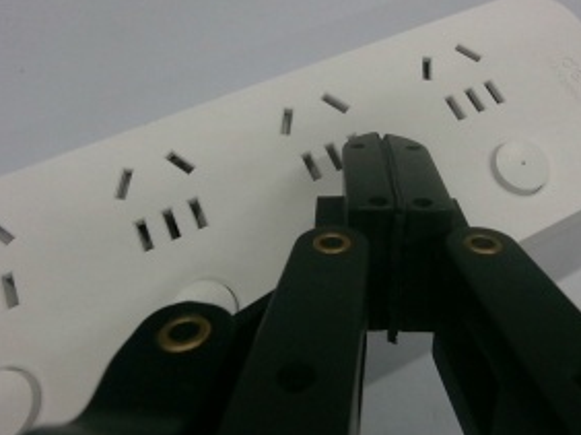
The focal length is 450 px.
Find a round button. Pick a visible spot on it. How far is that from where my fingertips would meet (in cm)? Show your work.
Where the fingertips would meet: at (390, 223), depth ~ 11.2 cm
Round button: at (520, 165), depth ~ 11.1 cm
Ahead = object depth - fingertip depth = 11.1 - 11.2 = -0.1 cm
Right of the fingertips ~ 3.2 cm
Down from the fingertips ~ -1.4 cm
Distance = sqrt(ahead**2 + right**2 + down**2) = sqrt((-0.1)**2 + 3.2**2 + (-1.4)**2) = 3.5 cm
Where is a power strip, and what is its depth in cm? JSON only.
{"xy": [223, 157], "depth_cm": 10.9}
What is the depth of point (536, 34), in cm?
13.0
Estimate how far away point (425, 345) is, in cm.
12.6
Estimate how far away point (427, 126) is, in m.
0.116
